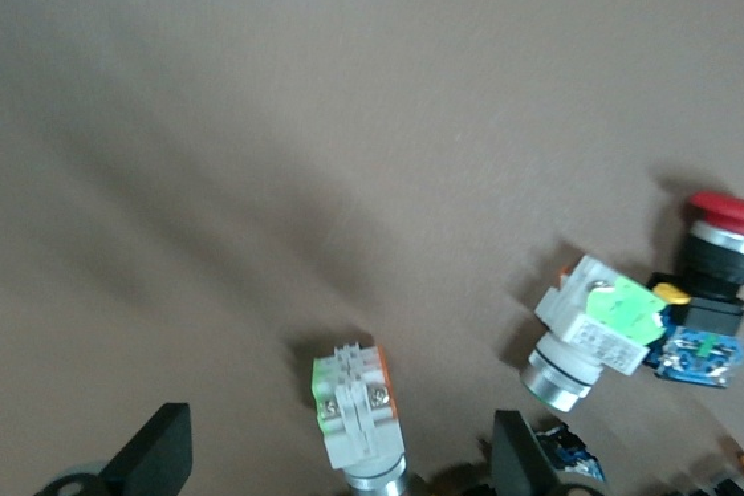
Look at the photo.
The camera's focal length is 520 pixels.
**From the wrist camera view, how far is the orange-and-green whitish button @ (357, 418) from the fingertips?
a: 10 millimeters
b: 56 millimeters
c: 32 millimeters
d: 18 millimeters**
c

